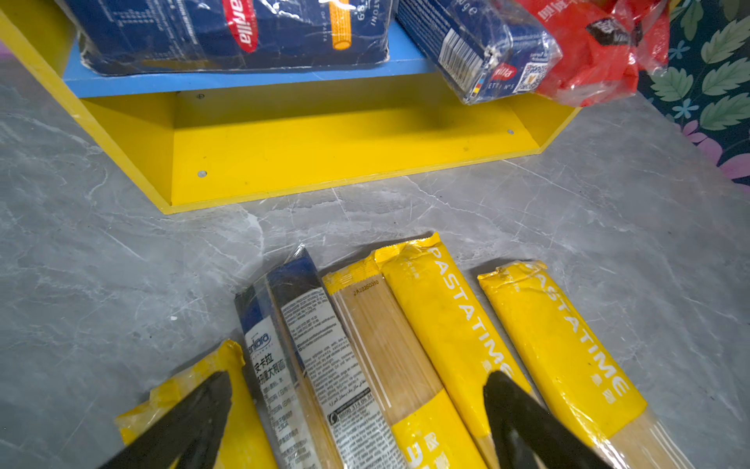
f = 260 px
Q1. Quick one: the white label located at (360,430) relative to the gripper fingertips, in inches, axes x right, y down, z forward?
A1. 0.1, 3.0, 3.5

